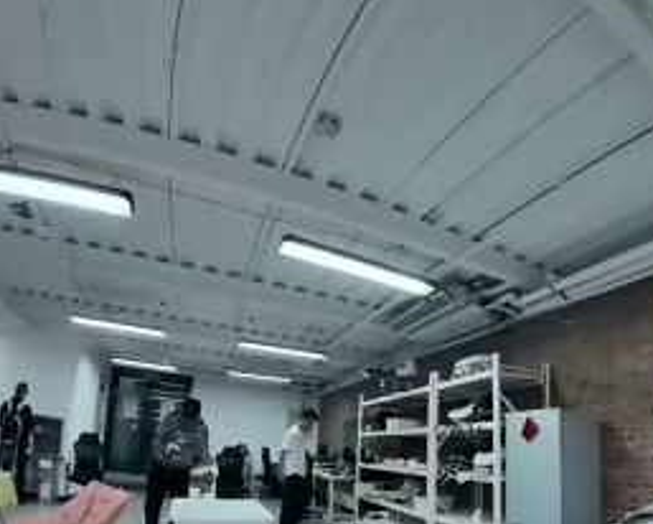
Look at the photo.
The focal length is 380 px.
What is the distance between point (290, 337) and point (245, 476), measured point to point, in metres? No need to be exact. Answer: 2.8
Okay, how far behind point (651, 342) does point (542, 240) sit, in metres? No need to be exact. Answer: 0.8
Tell me how far into the scene point (298, 108) sits, measured from the camera. I need it in metres. No need to be exact. Answer: 2.2
Give me the range from the camera to point (290, 337). I need it in metres. No need to be exact. Answer: 5.9
depth of point (219, 176)
I need it in metres. No need to be exact. Answer: 2.6
